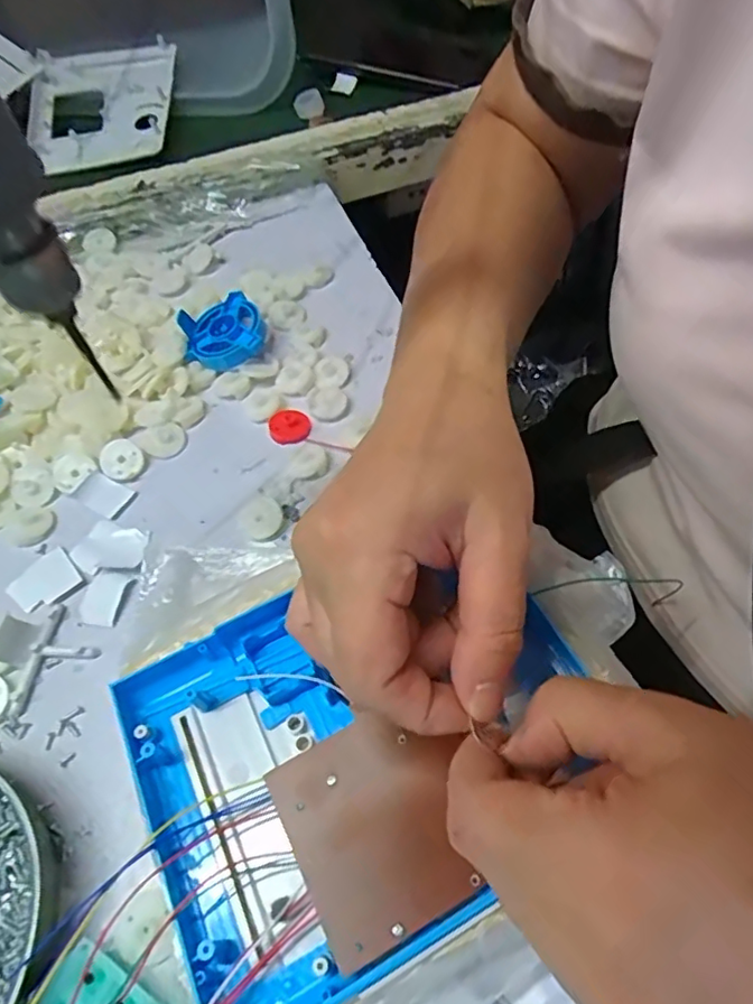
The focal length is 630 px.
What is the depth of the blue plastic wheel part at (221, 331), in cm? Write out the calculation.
Edge pixels: (185, 355), (267, 327)
Actual span ≈ 5.4 cm
Span in the image = sqrt((267 - 185)^2 + (355 - 327)^2) = 87 px
Depth = focal length * actual span / span in the image = 630 * 5.4 / 87 = 39.1 cm
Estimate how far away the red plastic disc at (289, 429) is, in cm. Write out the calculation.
Edge pixels: (267, 426), (312, 426)
Actual span ≈ 2.6 cm
Span in the image = 312 - 267 = 45 px
Depth = focal length * actual span / span in the image = 630 * 2.6 / 45 = 36.4 cm
